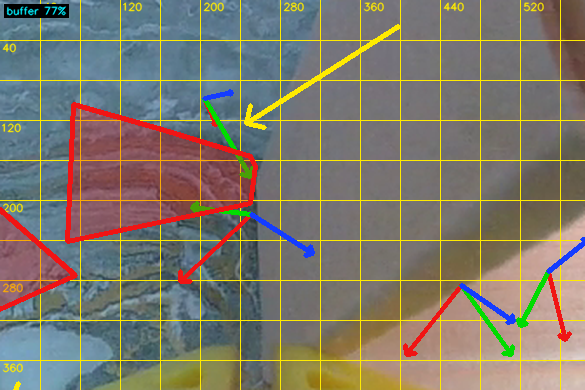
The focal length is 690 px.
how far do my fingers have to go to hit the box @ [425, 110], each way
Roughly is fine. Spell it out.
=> right: one centimetre; up: five centimetres; back: one centimetre
